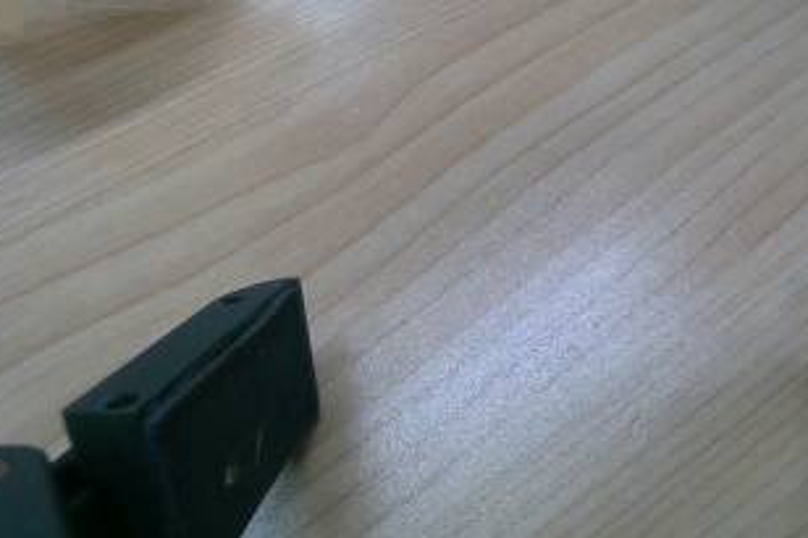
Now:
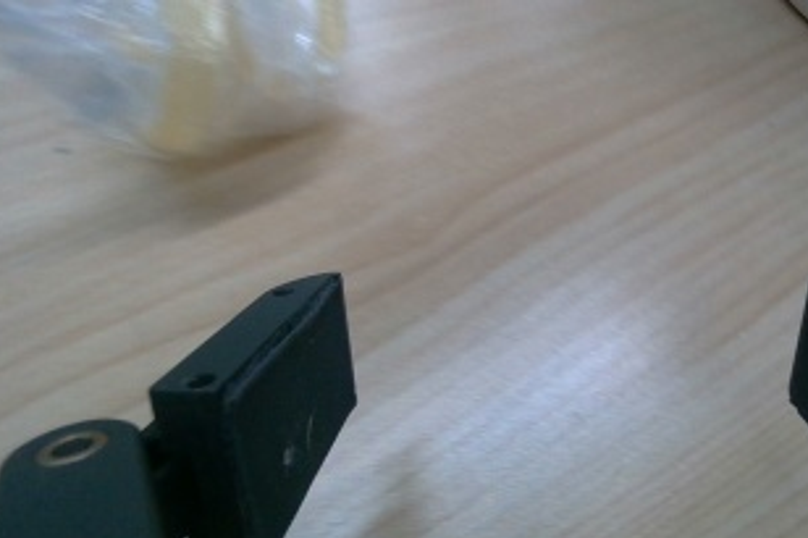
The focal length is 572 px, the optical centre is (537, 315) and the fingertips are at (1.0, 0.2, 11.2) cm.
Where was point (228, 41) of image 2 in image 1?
out of view
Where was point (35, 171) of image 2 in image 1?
out of view
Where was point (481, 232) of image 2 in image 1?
[433, 120]
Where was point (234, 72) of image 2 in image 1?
out of view
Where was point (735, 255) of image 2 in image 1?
[768, 125]
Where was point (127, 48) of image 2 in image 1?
out of view
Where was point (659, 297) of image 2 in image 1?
[674, 186]
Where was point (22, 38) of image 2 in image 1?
out of view
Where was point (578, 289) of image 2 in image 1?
[566, 182]
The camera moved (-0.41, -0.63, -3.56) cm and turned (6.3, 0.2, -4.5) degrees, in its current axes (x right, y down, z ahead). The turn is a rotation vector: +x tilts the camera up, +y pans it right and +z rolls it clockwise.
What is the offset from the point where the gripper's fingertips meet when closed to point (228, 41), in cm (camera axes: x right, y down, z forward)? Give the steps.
Same point in image 1: out of view, so can't triangulate
Depth ≈ 13.8 cm
Right of the camera = (x - centre x) · depth / focal length = (228 - 537) · 13.8 / 572 = -7.5 cm
Down from the camera = (y - centre y) · depth / focal length = (41 - 315) · 13.8 / 572 = -6.6 cm
Offset = (right, down, depth) - fingertips = (-7.5, -6.6, 13.8) - (1.0, 0.2, 11.2) = (-8.5, -6.8, 2.6) cm
Between the fingers? no
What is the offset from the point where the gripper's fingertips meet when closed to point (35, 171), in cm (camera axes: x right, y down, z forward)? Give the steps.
Same point in image 1: out of view, so can't triangulate
Depth ≈ 16.3 cm
Right of the camera ≈ -14.5 cm
Down from the camera ≈ -4.1 cm
Offset = (right, down, depth) - fingertips = (-14.5, -4.1, 16.3) - (1.0, 0.2, 11.2) = (-15.5, -4.3, 5.1) cm
Between the fingers? no
